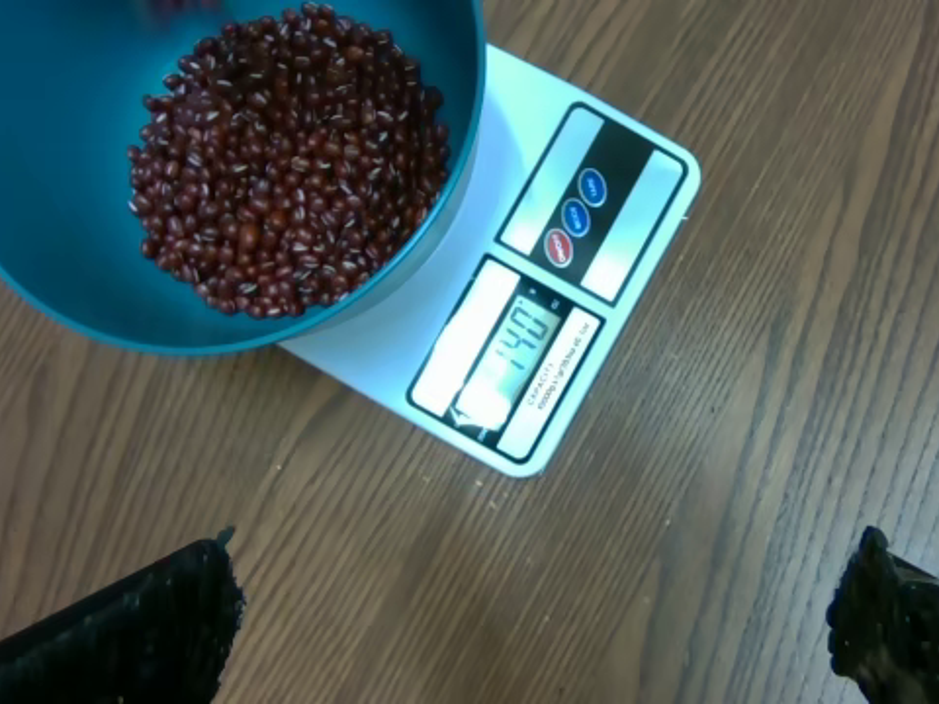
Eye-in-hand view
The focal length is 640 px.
Q1. Am I to the right of the scale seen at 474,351, meaning I should slide left? Answer yes or no.
A1. Yes.

Q2. gripper cam: up or down to line up with the teal bowl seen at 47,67? Answer in a sentence.
A2. Seen from the hand camera, aiming at the teal bowl calls for a shift up.

Q3. I need to center on the teal bowl. Shift left or right? Answer in a sentence.
A3. Compared with the jaws, the teal bowl is off to the left.

Q4. How deep is the teal bowl relative to the fingertips, in the gripper's pointing direction? Answer in a sentence.
A4. Only counting the approach direction, the teal bowl is forward of the fingertip plane by 16.3 cm.

Q5. Suppose you drive the end effector forward by 8 cm. Would you still come up short of the display seen at 527,331? Answer yes or no.
A5. Yes.

Q6. Looking down the gripper's axis, how far ahead of the tips is the scale? Answer in a sentence.
A6. The approach-axis offset between the TCP and the scale is 15.8 cm.

